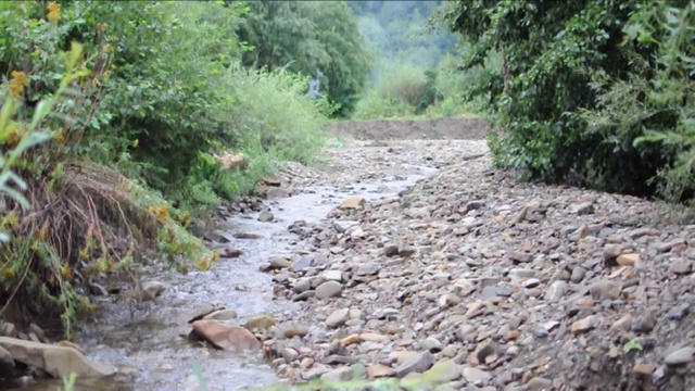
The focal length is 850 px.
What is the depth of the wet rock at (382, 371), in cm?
500.4
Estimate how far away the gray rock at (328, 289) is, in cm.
679.3
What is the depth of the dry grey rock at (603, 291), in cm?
486.7
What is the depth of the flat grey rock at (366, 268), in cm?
706.2
